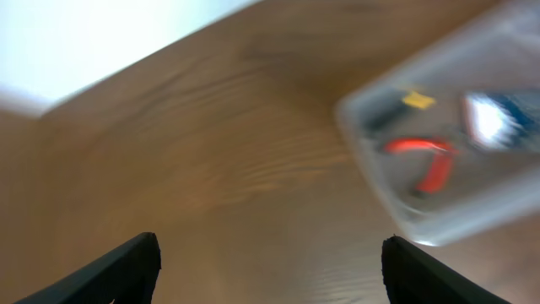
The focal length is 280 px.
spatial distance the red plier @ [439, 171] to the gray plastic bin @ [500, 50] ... 191 millimeters
